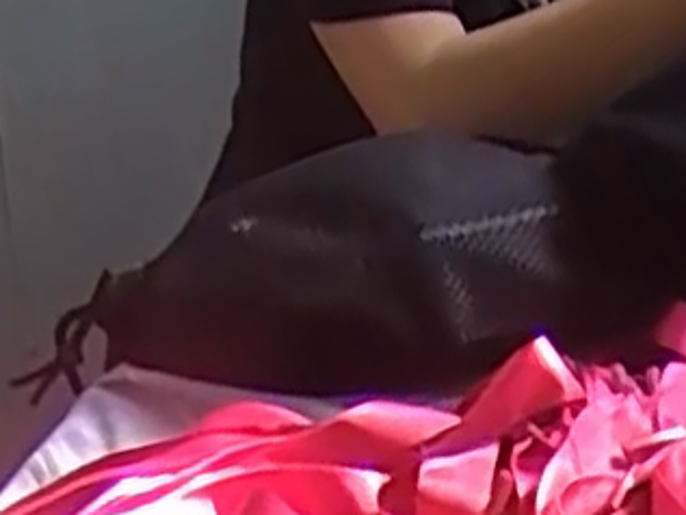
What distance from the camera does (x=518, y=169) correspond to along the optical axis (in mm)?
660

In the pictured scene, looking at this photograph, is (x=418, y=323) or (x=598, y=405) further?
(x=418, y=323)

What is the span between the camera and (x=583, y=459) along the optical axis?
1.303 feet

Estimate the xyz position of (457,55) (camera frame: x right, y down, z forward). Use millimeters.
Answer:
(65, -115, 784)

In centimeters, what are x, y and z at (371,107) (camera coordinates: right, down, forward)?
(1.7, -9.3, 85.2)

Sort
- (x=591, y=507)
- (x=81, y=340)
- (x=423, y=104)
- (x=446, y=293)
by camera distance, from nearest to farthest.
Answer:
1. (x=591, y=507)
2. (x=446, y=293)
3. (x=81, y=340)
4. (x=423, y=104)

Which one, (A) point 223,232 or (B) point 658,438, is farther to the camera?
(A) point 223,232

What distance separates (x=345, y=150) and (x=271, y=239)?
7.8cm

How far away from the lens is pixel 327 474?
1.381ft

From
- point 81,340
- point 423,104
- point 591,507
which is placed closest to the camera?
point 591,507

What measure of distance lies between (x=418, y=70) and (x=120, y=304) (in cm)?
26.2

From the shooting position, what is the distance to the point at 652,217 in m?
0.576

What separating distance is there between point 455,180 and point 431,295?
0.346ft

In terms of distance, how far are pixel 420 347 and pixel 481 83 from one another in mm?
300

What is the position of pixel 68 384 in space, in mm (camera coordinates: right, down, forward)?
(-120, 55, 610)

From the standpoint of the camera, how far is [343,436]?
0.447 metres

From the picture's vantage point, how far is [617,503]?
387mm

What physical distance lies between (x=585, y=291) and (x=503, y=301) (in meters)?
0.043

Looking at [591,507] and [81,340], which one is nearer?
[591,507]

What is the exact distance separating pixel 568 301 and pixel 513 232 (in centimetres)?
3.7

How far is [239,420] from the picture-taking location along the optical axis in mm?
456

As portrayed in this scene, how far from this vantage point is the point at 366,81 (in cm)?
83.9

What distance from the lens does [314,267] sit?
0.567 meters
